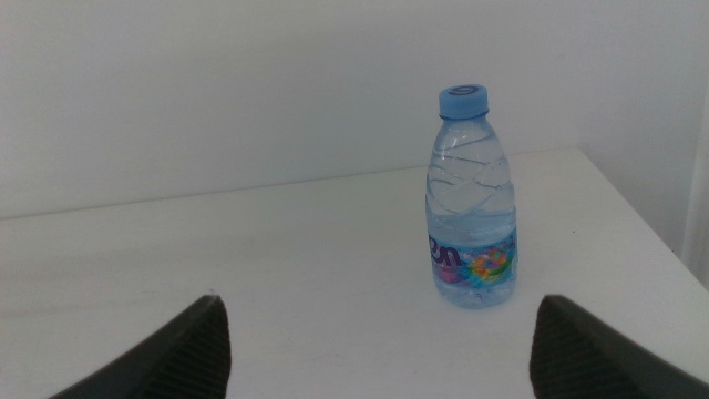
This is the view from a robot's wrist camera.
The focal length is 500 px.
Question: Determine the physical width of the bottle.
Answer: About 59 mm.

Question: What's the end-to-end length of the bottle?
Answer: About 161 mm.

